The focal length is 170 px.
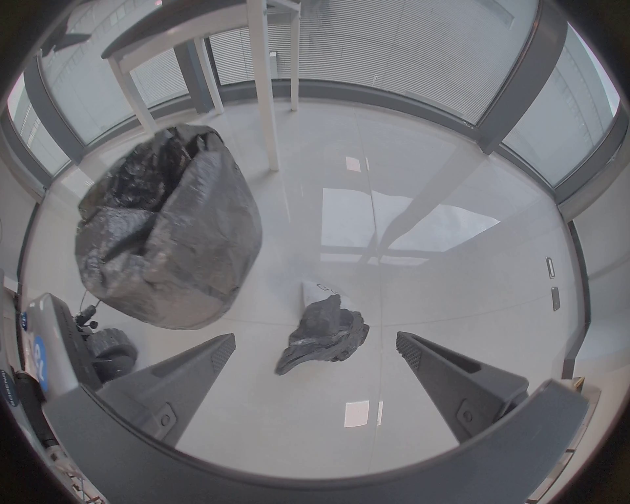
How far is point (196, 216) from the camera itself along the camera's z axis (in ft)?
0.41

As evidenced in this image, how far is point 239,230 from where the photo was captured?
187 mm

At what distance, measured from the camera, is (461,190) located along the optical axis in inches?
18.67

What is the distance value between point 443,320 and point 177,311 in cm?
49.6

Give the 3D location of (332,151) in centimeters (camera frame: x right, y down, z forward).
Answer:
(5.7, -31.6, 48.2)

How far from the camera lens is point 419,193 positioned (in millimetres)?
447

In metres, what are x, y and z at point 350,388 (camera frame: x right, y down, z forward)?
(0.072, 0.266, 0.277)

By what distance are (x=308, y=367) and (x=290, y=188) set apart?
41.4 cm

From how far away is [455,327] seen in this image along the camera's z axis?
321 mm

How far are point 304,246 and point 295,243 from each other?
2.1cm

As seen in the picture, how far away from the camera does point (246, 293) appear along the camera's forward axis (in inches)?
13.03

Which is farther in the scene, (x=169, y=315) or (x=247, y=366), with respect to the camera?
(x=247, y=366)

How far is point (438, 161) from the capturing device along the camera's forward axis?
0.51 m

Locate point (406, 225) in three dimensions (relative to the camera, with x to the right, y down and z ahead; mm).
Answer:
(239, -69, 405)

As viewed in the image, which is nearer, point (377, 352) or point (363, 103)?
point (377, 352)

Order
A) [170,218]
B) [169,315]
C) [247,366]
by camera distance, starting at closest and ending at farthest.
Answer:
[170,218] < [169,315] < [247,366]

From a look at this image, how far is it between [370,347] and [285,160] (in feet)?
1.73

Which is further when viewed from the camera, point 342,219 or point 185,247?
point 342,219

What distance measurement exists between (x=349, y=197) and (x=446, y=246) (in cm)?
29.9

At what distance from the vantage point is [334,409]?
0.856ft

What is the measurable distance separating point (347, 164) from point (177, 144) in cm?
43.1

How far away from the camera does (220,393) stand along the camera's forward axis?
0.25m

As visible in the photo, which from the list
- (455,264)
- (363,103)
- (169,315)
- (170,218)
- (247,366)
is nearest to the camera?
(170,218)
